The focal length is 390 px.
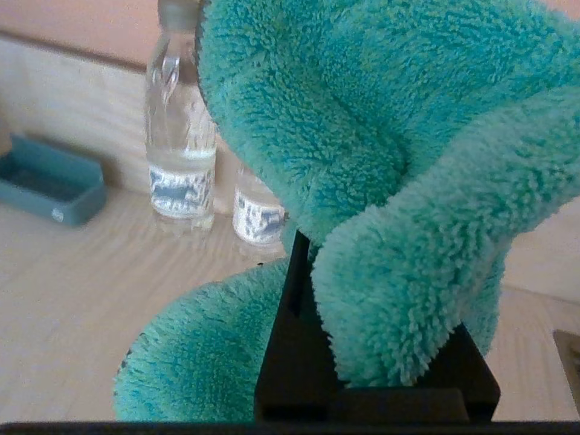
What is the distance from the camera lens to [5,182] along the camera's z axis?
1.334 feet

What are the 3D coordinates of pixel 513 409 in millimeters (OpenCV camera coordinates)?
(194, 167, 319)

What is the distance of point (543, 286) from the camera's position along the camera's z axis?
1.384 feet

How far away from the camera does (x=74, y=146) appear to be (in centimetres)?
44.9

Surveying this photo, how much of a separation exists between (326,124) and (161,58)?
281mm

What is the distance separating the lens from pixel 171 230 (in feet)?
1.361

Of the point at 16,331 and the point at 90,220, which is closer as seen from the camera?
the point at 16,331

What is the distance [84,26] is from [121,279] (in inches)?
9.52

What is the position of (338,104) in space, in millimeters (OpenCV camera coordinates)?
(12, -28, 96)

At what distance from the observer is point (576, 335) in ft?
1.280

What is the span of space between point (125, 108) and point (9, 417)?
0.915ft

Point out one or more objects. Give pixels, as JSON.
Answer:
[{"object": "green fuzzy cloth", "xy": [405, 151]}]

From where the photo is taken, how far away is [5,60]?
0.405 meters

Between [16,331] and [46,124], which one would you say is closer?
[16,331]

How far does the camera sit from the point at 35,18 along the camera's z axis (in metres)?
0.393

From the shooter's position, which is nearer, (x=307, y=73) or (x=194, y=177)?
(x=307, y=73)

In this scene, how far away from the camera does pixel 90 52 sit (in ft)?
1.307

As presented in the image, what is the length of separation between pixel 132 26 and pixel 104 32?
3.3 centimetres
